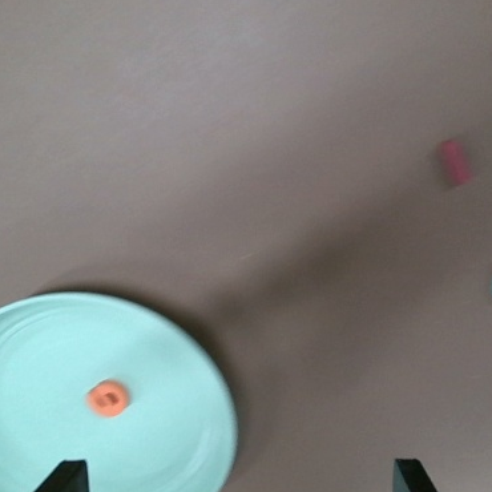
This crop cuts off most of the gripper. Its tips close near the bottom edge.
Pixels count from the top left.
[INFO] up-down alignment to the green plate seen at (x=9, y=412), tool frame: down by 0.049 m
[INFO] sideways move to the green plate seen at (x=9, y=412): left by 0.174 m
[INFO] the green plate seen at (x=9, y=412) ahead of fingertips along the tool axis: 0.186 m
